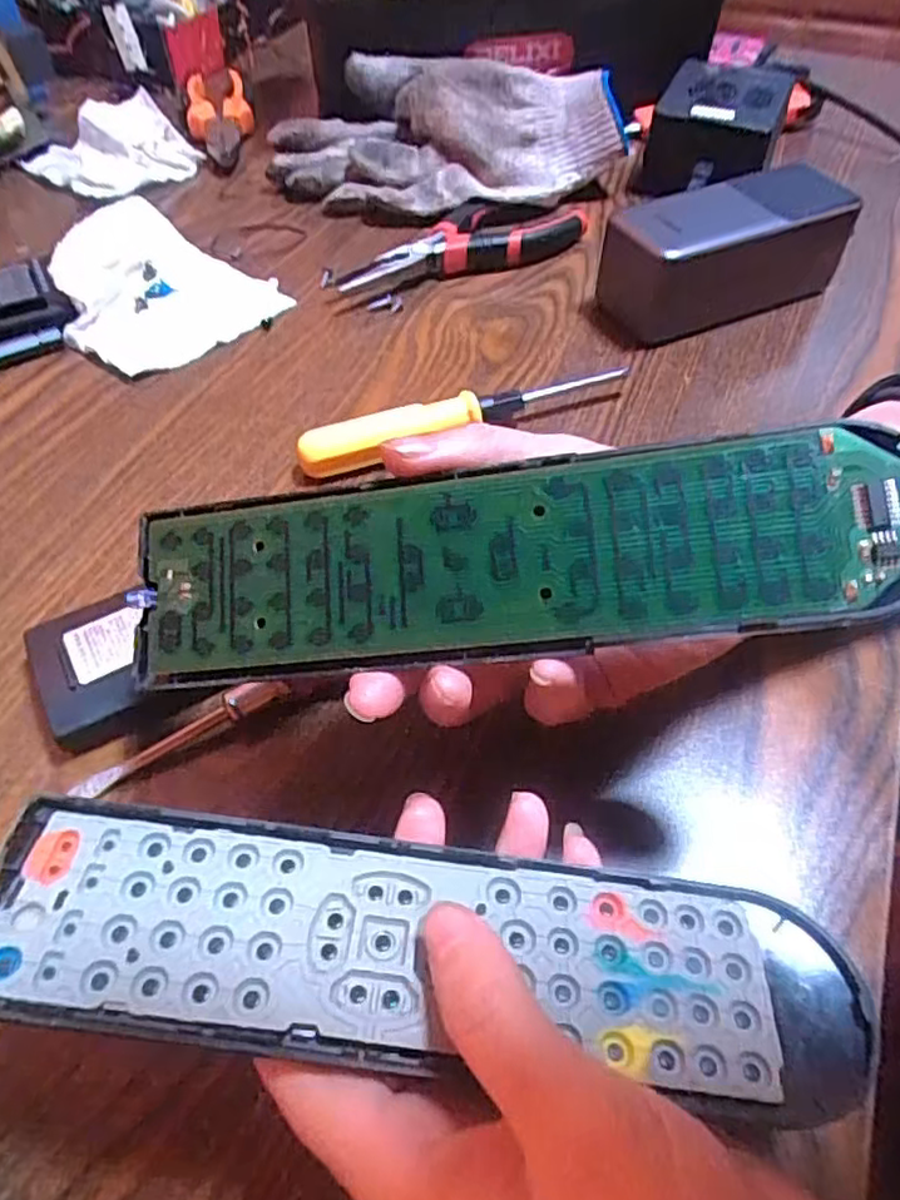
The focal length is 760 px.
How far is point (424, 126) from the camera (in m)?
0.465
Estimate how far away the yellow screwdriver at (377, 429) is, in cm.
34.4
